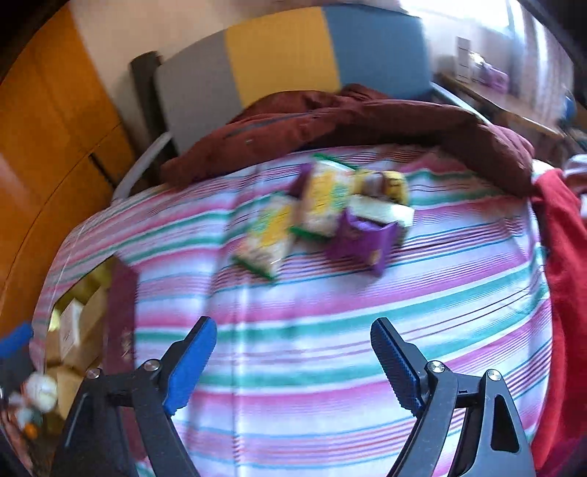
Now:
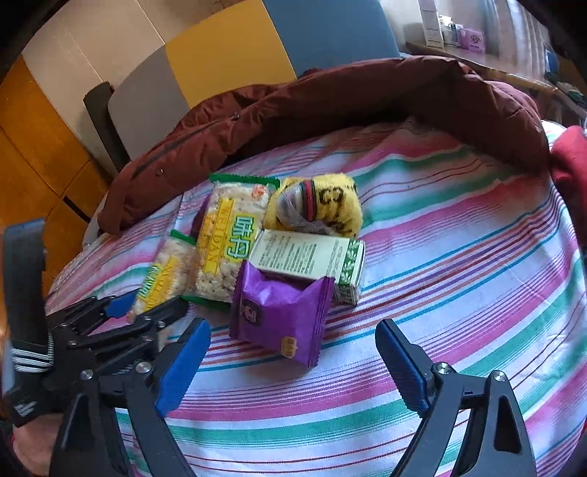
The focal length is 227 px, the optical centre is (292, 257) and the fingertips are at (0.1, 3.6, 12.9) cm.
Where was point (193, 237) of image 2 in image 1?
[293, 194]
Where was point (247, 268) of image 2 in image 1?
[348, 212]
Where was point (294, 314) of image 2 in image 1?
[379, 238]
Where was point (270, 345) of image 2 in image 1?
[362, 255]
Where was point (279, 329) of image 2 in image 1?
[370, 246]
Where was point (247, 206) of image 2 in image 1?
[342, 179]
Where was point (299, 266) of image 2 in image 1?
[379, 215]
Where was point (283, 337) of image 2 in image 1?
[371, 250]
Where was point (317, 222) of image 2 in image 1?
[385, 196]
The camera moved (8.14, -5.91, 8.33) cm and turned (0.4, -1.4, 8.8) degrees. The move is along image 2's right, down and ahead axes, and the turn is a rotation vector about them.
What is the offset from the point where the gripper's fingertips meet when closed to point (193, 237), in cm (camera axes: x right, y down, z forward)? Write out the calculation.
Match in image 1: (293, 194)
Lens distortion: small
Corrected for the turn = (293, 194) rotated by (-0.4, 1.4, -8.8) degrees = (289, 196)
Shift in x = 289 - 193 = 96 px
Pixels from centre = 289 - 292 = -3 px
Depth = (focal length * move right - pixels from centre * move ahead) / shift = (227 * 8.14 - (-3) * 8.33) / 96 = (1847.78 - (-24.99)) / 96 = 1872.77 / 96 = 19.5 cm
Right of the camera ~ -9.2 cm
Down from the camera ~ -1.8 cm
From the fingertips = (right, down, depth) - fingertips = (-9.2, -1.8, 19.5) - (0.1, 3.6, 12.9) = (-9.3, -5.4, 6.6) cm
Between the fingers? no
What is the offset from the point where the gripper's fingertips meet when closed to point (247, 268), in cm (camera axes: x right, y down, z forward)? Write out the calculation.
Match in image 1: (348, 212)
Lens distortion: small
Corrected for the turn = (348, 212) rotated by (-0.4, 1.4, -8.8) degrees = (346, 205)
Shift in x = 346 - 247 = 99 px
Pixels from centre = 346 - 292 = 54 px
Depth = (focal length * move right - pixels from centre * move ahead) / shift = (227 * 8.14 - 54 * 8.33) / 99 = (1847.78 - 449.82) / 99 = 1397.96 / 99 = 14.1 cm
Right of the camera = (x - centre x) * depth / focal length = (247 - 292) * 14.1 / 227 = -2.8 cm
Down from the camera = (y - centre y) * depth / focal length = (268 - 257) * 14.1 / 227 = 0.7 cm
From the fingertips = (right, down, depth) - fingertips = (-2.8, 0.7, 14.1) - (0.1, 3.6, 12.9) = (-2.9, -2.9, 1.2) cm
Between the fingers? no
